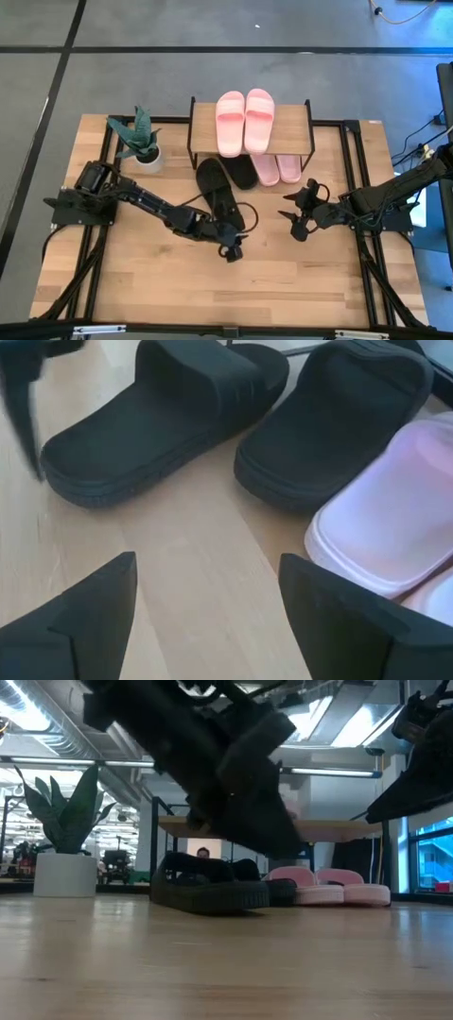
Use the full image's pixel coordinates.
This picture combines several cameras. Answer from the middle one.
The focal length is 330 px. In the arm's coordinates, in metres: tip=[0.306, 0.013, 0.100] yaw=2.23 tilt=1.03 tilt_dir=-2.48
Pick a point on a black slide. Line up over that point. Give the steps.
Black slide: at (162, 415)
Spot straight below the gripper: (199, 664)
Offset right in the image ≈ -0.030 m
Offset up in the image ≈ 0.209 m
Image right, in the arm's axes = (cos(yaw), sin(yaw)) = (cos(2.23), sin(2.23)) = (-0.612, 0.790)
Image up, in the arm's axes = (-sin(yaw), cos(yaw)) = (-0.790, -0.612)
Move = offset right × image right + offset up × image up = -0.030 × (-0.612, 0.790) + 0.209 × (-0.790, -0.612) = (-0.147, -0.152) m
Target = tip + move = (0.306, 0.013) + (-0.147, -0.152) = (0.159, -0.139) m
Length of the move = √((-0.147)² + (-0.152)²) = 0.211 m
Already lined up (within 0.02 m)? 0.211 ≥ 0.02, so no
